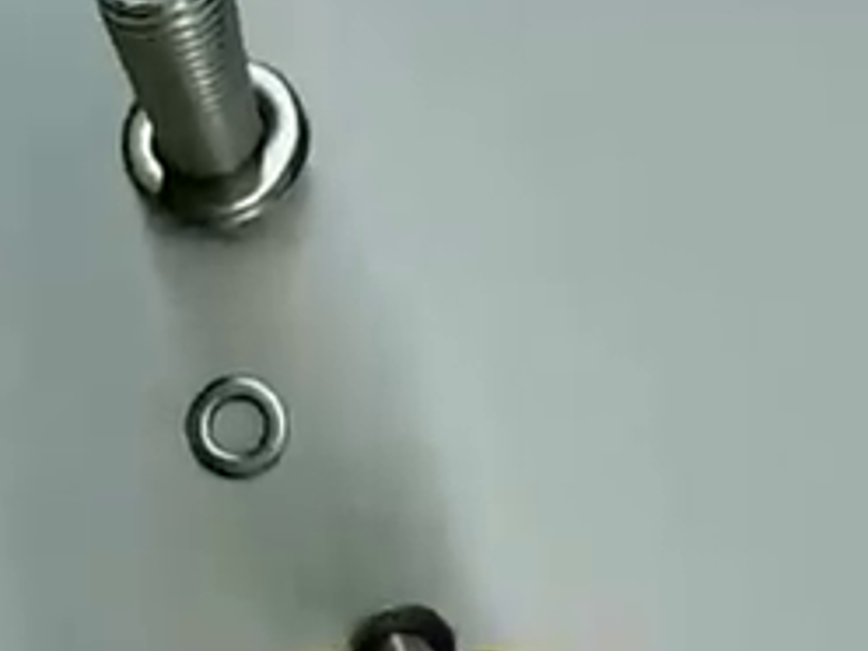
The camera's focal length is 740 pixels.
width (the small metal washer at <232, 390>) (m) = 0.020
